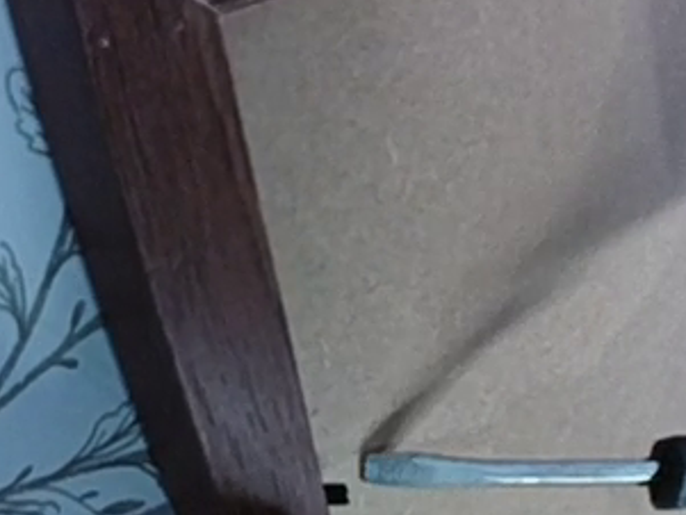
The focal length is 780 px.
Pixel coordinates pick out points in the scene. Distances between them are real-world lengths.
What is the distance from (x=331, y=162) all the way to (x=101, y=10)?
0.039 metres

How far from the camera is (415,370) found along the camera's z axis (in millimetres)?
118

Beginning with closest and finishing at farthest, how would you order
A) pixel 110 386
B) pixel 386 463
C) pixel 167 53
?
pixel 167 53 < pixel 110 386 < pixel 386 463

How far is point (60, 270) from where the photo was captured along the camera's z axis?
0.270 feet

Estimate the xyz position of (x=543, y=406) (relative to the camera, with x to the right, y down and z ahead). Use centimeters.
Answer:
(4.0, 3.0, 15.2)

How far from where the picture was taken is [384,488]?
0.396 ft

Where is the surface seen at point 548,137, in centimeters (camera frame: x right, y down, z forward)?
(3.6, -2.0, 13.1)

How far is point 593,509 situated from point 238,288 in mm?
145

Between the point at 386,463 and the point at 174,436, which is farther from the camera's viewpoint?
the point at 386,463

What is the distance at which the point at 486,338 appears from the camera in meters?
0.130

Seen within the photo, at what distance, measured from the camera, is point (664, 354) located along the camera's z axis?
0.642ft

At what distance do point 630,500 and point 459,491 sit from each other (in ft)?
0.325

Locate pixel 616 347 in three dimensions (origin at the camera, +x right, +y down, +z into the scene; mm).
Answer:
(63, 21, 171)

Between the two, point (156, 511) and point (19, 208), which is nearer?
point (19, 208)

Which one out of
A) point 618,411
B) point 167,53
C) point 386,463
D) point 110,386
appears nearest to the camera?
point 167,53

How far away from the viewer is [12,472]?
0.083m

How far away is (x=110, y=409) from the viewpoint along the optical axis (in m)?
0.091

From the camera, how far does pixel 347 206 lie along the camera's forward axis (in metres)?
0.100

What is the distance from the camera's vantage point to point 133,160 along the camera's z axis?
0.070 metres

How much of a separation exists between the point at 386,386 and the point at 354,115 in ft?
0.134

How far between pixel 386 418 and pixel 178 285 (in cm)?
5.0

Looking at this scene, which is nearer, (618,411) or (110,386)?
(110,386)
